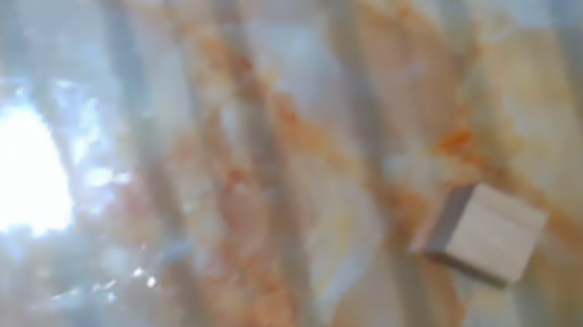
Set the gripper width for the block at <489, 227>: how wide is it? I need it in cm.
For the block at <489, 227>, the width is 3.6 centimetres.
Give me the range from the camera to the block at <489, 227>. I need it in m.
Along the camera's viewing axis, the block at <489, 227> is 0.363 metres out.
